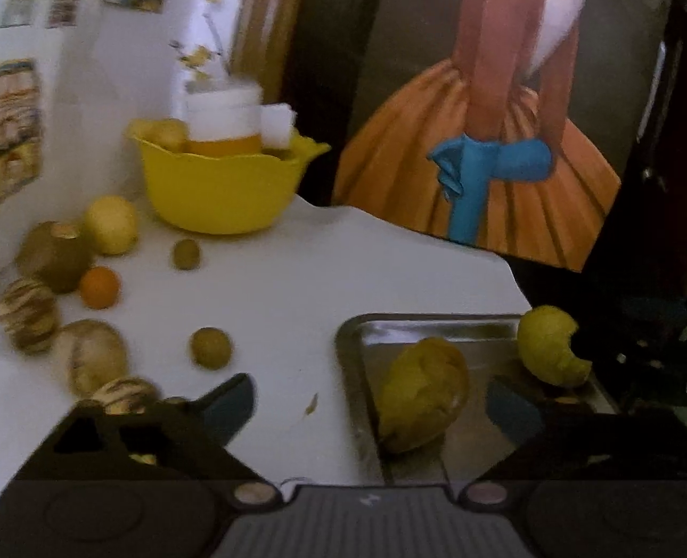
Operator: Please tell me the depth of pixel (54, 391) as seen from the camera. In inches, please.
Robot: 7.4
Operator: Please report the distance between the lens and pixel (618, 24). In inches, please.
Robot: 21.0
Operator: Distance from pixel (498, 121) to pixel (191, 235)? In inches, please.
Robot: 23.1
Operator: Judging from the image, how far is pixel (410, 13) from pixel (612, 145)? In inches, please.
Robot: 19.6
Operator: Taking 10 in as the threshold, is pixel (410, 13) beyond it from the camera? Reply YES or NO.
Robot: YES.
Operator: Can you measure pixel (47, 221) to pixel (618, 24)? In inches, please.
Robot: 38.5
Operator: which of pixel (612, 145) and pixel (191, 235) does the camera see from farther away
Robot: pixel (612, 145)
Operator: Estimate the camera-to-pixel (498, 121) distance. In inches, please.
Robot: 26.4
